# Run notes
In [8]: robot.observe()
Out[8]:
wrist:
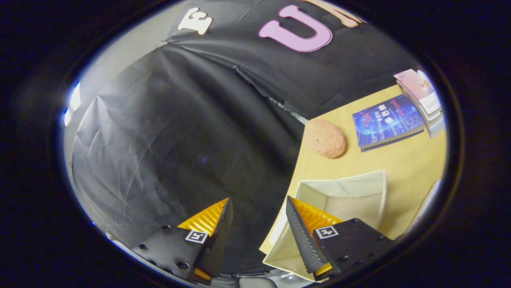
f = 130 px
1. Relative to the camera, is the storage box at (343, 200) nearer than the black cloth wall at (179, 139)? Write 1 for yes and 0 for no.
1
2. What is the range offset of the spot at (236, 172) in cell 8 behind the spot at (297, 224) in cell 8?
Estimated 448 millimeters.
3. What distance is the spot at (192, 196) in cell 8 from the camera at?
Maybe 434 millimeters.
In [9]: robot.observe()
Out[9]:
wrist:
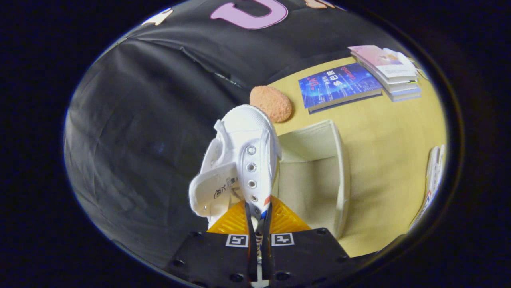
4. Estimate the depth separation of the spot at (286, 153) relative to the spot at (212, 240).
Just about 233 millimeters.
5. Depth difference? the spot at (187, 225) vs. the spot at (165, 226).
74 millimeters behind.
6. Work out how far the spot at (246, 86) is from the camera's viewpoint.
I'd estimate 721 millimeters.
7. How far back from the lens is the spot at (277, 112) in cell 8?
Its depth is about 732 millimeters.
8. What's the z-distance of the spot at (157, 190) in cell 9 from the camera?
Approximately 355 millimeters.
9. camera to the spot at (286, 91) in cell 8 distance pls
The camera is 661 millimeters from the spot at (286, 91) in cell 8.
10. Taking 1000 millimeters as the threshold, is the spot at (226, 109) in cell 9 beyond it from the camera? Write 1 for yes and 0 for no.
0
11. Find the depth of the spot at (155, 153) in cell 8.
398 millimeters from the camera.
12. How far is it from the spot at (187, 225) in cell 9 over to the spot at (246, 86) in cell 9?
They're about 905 millimeters apart.
